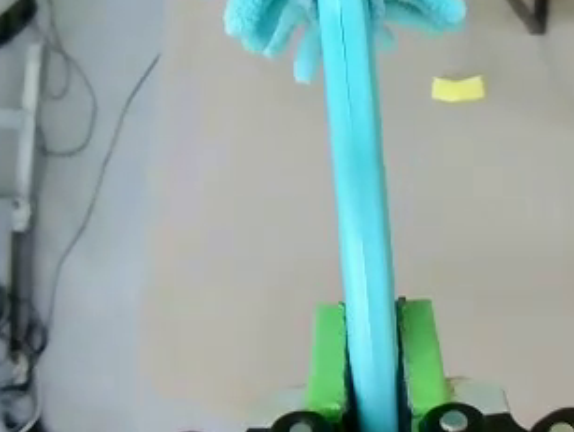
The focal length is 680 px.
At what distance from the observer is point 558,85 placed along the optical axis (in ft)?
1.691

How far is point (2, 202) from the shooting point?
1.988m

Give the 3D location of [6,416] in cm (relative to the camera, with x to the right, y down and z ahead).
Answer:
(-92.8, 67.4, 206.4)

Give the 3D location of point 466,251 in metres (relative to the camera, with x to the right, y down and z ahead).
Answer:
(0.151, 0.032, 0.561)

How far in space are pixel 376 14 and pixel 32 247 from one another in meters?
2.140

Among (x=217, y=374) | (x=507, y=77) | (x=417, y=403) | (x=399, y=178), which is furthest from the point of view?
(x=217, y=374)

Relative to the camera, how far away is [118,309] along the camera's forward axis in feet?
6.340

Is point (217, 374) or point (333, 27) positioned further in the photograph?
point (217, 374)

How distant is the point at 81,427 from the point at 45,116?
0.983 m

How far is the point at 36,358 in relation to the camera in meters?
2.115

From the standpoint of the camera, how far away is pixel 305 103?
629 millimetres

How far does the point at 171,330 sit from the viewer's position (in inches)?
28.32

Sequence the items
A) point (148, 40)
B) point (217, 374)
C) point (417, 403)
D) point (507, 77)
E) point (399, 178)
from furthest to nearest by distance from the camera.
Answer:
1. point (148, 40)
2. point (217, 374)
3. point (399, 178)
4. point (507, 77)
5. point (417, 403)

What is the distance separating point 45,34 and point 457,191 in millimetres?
1864

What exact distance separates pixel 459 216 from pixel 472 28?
0.160 meters

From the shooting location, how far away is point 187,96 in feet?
2.284

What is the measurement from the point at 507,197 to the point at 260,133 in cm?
24.5

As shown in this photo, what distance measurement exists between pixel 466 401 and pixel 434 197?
0.469 m

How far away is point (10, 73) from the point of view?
2.165 meters

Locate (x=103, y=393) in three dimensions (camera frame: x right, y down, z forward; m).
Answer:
(-0.554, 0.541, 1.964)

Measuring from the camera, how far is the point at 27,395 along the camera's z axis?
6.945ft

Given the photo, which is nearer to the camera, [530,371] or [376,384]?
[376,384]

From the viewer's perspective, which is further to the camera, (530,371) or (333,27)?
(530,371)
